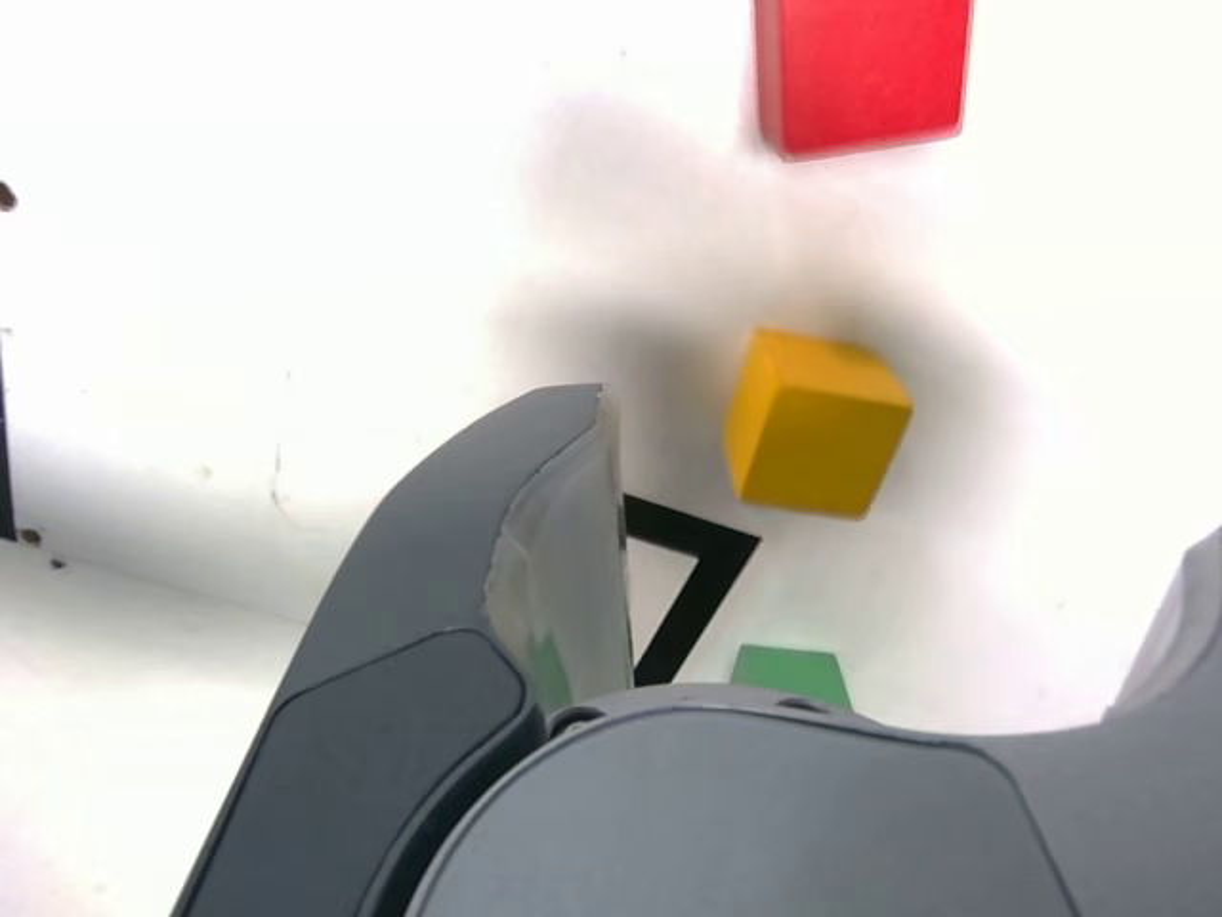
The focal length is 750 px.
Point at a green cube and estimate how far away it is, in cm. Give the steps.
Location: (787, 671)
Edge pixels: (737, 657), (845, 683)
Span in pixels = √((845 − 737)² + (683 − 657)²) = 111 px
True span ≈ 4.4 cm
Depth = focal length × true span / span in pixels = 750 × 4.4 / 111 = 29.7 cm
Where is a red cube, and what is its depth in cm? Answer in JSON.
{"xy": [863, 69], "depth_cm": 16.0}
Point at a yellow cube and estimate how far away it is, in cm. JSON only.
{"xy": [820, 425], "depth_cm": 20.7}
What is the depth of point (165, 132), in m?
0.21
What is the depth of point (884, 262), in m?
0.22
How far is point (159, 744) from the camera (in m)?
0.35
